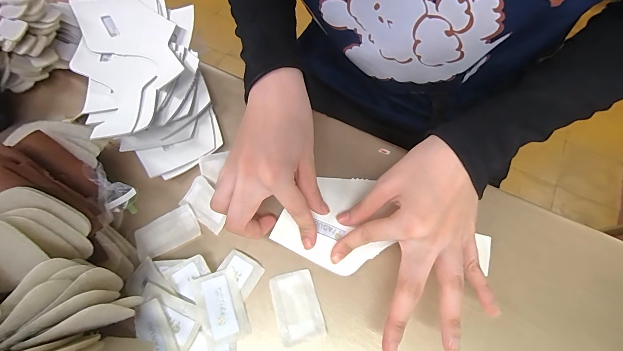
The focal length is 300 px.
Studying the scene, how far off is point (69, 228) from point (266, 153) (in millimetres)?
143

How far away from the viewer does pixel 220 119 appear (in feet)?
1.09

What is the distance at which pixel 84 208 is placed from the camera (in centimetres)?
23.1

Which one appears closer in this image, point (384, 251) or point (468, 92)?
point (384, 251)

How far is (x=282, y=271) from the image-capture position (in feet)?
0.87

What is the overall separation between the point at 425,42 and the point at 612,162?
1280 millimetres

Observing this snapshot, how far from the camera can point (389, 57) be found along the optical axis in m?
0.28

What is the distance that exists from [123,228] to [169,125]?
0.355 ft

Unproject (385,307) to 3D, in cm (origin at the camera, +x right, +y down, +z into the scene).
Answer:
(6.2, 11.1, 25.6)

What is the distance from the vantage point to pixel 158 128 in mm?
304

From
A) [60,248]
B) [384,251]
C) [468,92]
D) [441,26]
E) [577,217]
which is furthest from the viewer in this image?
[577,217]

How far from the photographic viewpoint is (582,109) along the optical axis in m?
0.26

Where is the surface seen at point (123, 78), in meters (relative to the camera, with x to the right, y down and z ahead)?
(-0.206, -0.107, 0.333)

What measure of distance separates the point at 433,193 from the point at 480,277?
75 mm

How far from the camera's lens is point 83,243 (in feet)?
0.70

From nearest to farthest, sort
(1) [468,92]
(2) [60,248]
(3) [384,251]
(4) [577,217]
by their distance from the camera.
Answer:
(2) [60,248] → (3) [384,251] → (1) [468,92] → (4) [577,217]

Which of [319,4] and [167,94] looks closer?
[319,4]

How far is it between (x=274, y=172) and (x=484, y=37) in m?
0.18

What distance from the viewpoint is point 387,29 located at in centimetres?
27.0

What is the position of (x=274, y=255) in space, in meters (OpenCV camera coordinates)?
(-0.033, 0.072, 0.272)

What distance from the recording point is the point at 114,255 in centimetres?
24.9

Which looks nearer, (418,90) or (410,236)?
(410,236)

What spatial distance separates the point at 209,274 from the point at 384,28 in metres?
0.26
